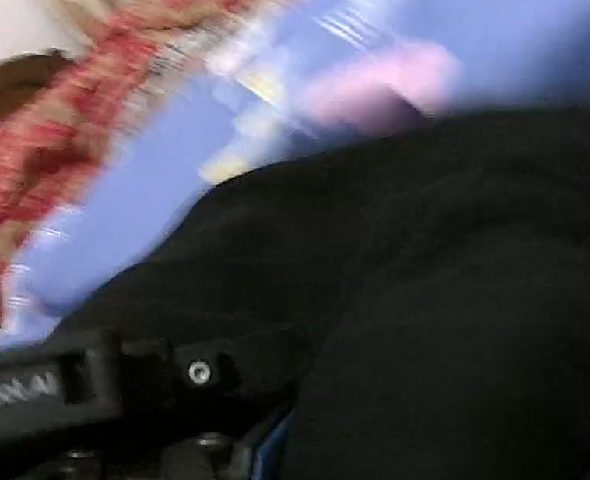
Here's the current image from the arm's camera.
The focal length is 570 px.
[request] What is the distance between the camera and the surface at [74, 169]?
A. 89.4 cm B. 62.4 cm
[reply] A
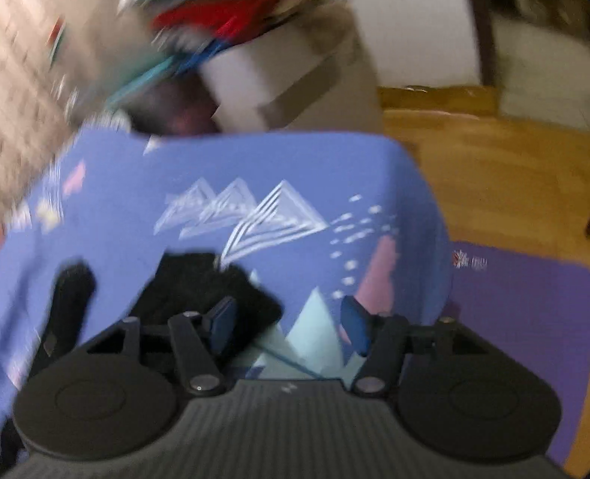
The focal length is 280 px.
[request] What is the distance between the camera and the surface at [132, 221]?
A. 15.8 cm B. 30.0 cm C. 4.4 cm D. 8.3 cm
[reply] B
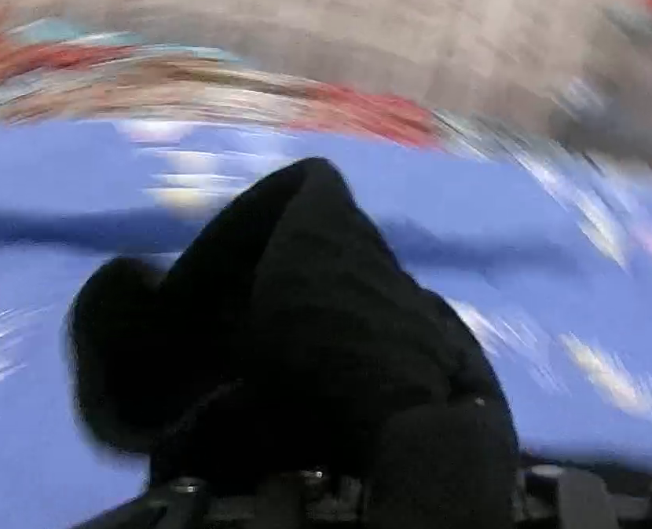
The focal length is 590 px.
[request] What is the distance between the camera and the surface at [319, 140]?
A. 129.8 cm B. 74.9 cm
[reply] B
